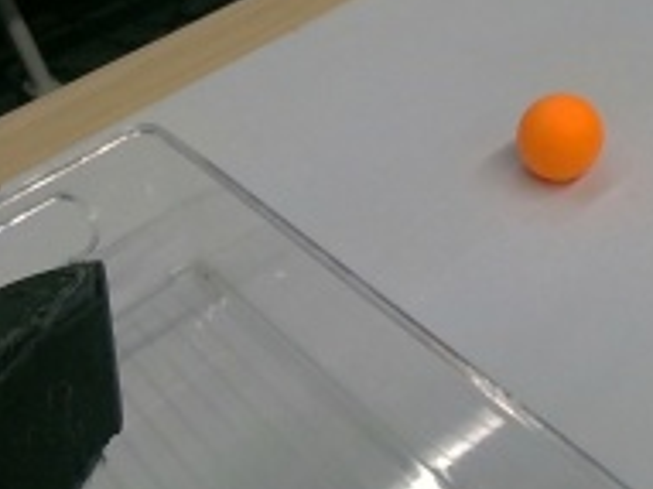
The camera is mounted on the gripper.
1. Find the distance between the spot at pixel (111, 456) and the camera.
~29.3 cm
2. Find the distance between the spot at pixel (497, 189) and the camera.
~36.3 cm
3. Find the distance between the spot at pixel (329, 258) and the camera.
~34.5 cm
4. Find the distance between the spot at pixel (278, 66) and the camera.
~47.6 cm
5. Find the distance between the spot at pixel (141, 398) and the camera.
~30.9 cm
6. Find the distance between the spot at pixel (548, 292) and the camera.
~31.2 cm
